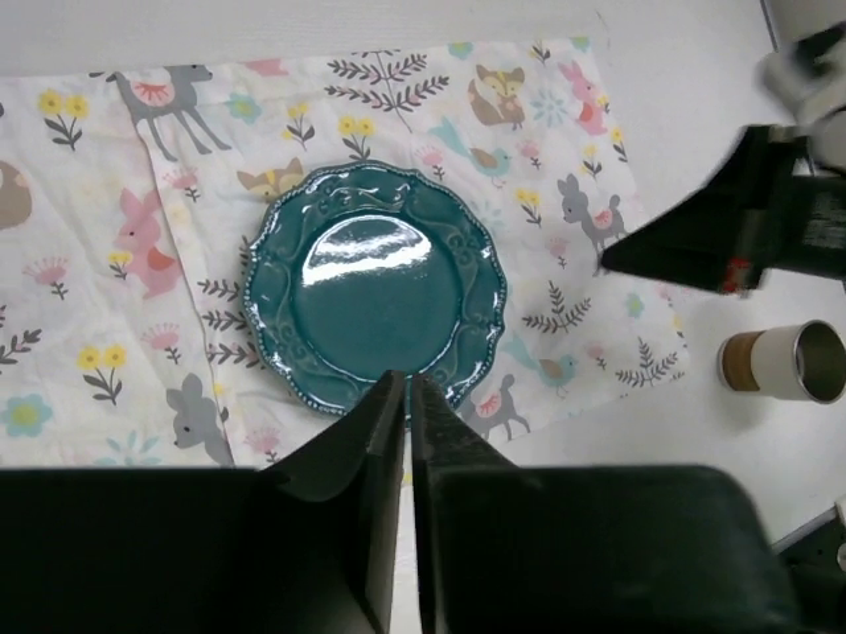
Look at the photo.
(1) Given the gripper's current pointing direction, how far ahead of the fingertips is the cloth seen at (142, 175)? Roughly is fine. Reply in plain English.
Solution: 22 cm more.
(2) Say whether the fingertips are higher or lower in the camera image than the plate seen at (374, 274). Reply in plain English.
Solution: In the camera image, the fingertips appear lower than the plate seen at (374, 274).
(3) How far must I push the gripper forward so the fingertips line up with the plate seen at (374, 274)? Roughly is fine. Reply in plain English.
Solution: Around 20 cm forward.
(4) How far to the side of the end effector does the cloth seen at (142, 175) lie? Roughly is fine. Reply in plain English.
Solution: Just about 19 cm to the left.
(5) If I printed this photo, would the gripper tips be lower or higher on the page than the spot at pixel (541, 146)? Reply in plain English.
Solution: The gripper tips are lower in the photo.
